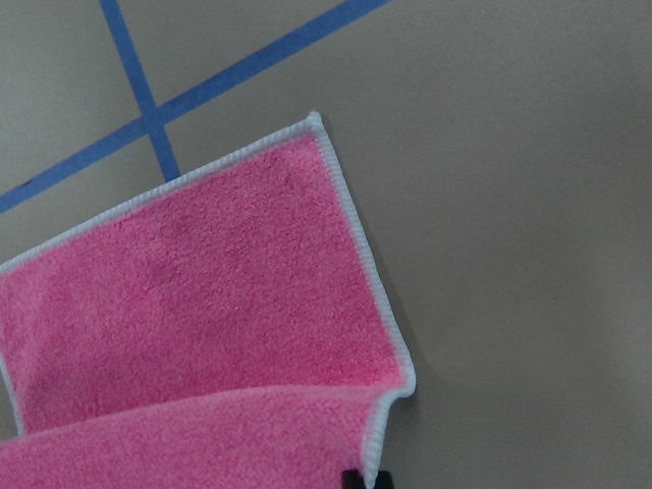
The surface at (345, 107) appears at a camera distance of 8.8 inches.
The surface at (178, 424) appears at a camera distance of 8.0 inches.
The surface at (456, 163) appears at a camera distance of 8.3 inches.
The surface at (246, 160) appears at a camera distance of 9.3 inches.
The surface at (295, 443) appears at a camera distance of 6.5 inches.
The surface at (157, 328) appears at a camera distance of 10.0 inches.
